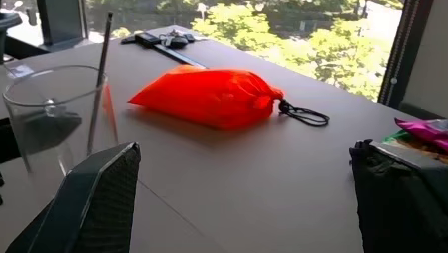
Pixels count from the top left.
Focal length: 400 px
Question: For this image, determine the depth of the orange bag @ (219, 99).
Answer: 51.2 cm

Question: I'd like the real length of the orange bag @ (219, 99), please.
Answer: 18.7 cm

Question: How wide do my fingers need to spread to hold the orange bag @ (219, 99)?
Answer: 7.7 cm

